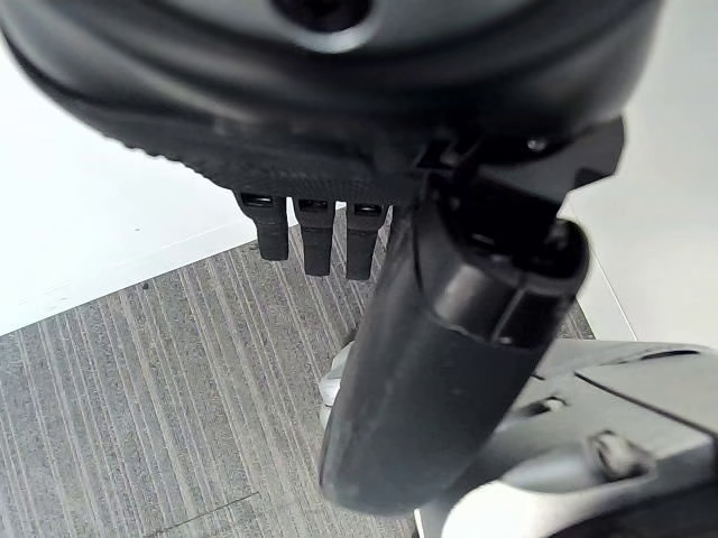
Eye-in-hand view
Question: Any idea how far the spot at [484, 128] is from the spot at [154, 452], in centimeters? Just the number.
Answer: 75.5

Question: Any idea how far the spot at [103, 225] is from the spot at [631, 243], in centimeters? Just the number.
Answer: 76.9

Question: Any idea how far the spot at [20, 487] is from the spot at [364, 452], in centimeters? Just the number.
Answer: 89.0

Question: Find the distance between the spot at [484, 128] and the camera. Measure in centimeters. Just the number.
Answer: 5.1

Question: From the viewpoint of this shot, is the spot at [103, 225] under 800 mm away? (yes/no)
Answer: Yes

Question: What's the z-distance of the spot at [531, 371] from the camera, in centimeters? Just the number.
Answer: 5.4

